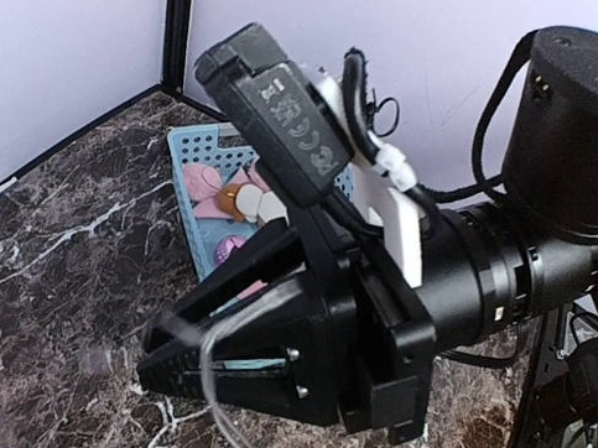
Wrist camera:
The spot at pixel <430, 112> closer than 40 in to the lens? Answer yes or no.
Yes
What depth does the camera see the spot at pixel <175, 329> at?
Approximately 169 mm.
